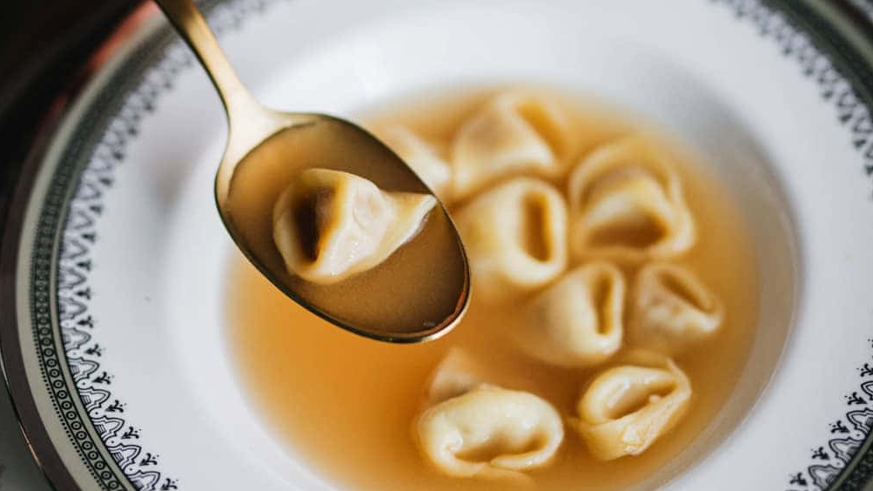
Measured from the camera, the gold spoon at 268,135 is 40.0 cm away.
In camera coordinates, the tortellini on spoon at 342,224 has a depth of 38.6 cm.
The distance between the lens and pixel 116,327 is 36.1 cm.
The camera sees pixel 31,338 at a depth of 35.0 cm.
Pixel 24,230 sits 36.6 cm from the camera.
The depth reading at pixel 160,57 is 40.0 cm.
